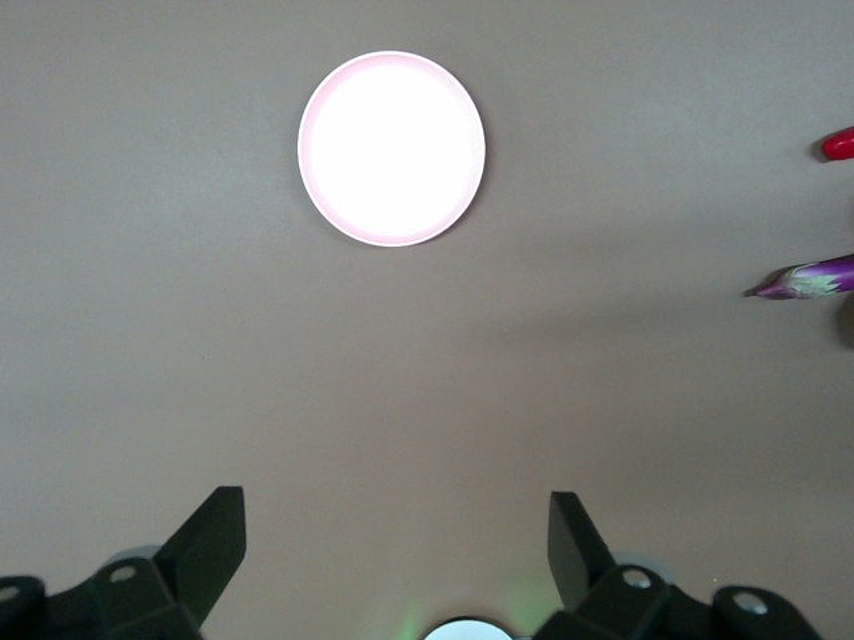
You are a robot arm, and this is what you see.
Input: The pink plate near <392, 148> width?
Output: approximately 201 mm
